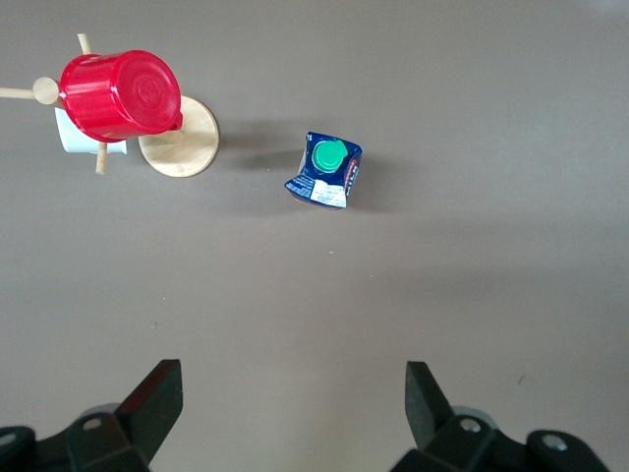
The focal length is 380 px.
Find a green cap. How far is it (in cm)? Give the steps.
Position in the image: (330, 152)
Edge pixels: (314, 156), (345, 156)
Size in pixels = 345 - 314 = 31 px
True size ≈ 3.3 cm
Distance from the camera = focal length * true size / size in pixels = 380 * 3.3 / 31 = 40.5 cm
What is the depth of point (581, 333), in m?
0.63
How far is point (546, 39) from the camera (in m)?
0.56
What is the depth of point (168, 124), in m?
0.33
